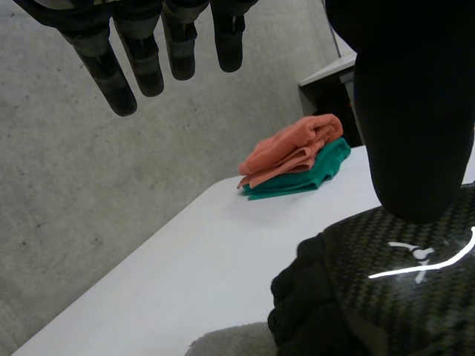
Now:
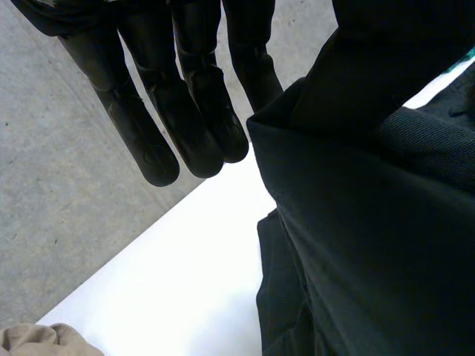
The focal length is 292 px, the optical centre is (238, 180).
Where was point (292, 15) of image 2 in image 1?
[186, 120]
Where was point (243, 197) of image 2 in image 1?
[116, 332]
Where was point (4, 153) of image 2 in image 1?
out of view
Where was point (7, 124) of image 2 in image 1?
out of view
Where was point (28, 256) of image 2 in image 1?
out of view
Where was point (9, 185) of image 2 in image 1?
out of view
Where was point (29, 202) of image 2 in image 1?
out of view
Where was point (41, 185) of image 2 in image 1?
out of view
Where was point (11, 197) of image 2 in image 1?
out of view
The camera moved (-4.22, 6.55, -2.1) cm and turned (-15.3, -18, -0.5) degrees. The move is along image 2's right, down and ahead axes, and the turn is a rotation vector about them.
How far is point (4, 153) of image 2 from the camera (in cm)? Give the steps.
Match in image 1: out of view, so can't triangulate
Estimated depth ≈ 51.1 cm
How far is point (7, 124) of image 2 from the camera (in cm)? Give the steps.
Match in image 1: out of view, so can't triangulate
Estimated depth ≈ 51.2 cm
